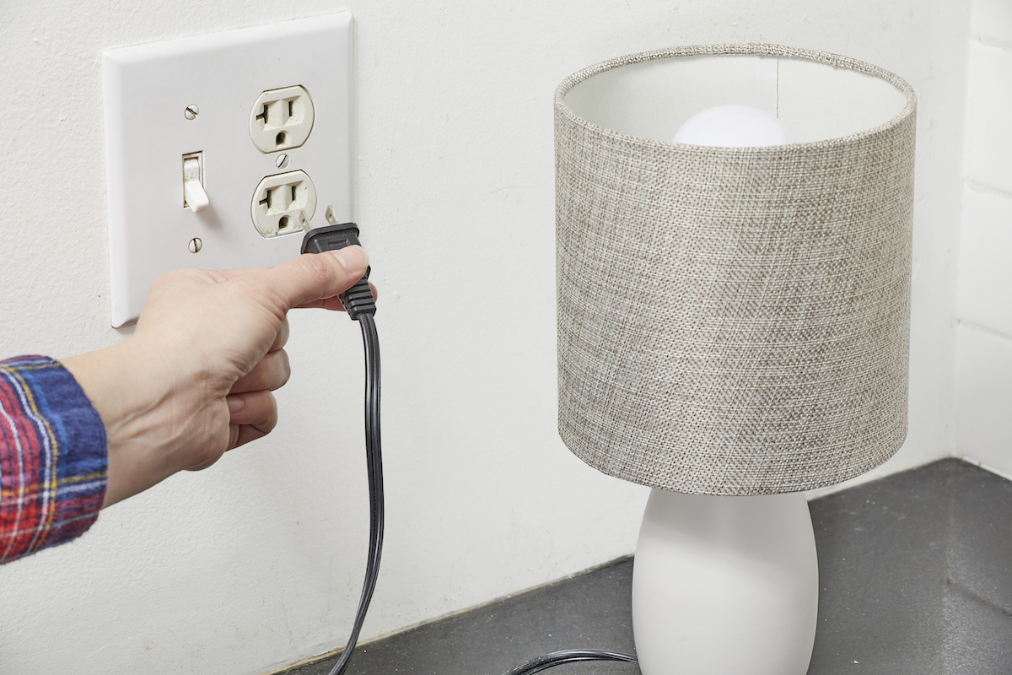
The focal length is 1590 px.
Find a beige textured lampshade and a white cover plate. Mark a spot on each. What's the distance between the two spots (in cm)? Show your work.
Beige textured lampshade: at (734, 269), depth ≈ 60.4 cm
White cover plate: at (221, 143), depth ≈ 66.4 cm
Difference in the image plane ≈ 21.3 cm
Depth difference = 66.4 − 60.4 = 6.0 cm
Total distance = √(difference in the image plane² + depth difference²) = √(21.3² + 6.0²) = 22.1 cm
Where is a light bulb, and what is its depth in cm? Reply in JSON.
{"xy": [733, 128], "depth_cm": 65.0}
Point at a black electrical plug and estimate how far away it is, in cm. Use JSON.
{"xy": [334, 243], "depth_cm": 65.1}
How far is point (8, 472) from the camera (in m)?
0.536
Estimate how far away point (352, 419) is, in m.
0.758
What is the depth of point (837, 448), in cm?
63.3
